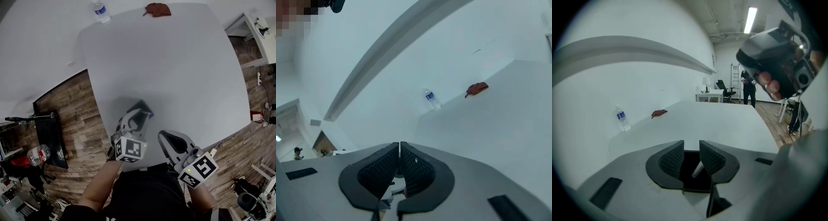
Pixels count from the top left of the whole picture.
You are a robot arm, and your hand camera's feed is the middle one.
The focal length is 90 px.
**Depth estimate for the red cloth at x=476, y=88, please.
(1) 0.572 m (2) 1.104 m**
1

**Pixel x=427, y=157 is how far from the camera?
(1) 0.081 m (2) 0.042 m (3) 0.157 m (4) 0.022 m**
1

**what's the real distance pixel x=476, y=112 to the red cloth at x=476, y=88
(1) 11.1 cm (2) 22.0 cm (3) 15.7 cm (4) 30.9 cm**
2

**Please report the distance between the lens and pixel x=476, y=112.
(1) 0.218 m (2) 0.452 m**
2

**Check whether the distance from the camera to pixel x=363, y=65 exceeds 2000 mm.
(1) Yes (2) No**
2

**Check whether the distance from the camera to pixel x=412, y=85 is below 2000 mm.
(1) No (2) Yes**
2

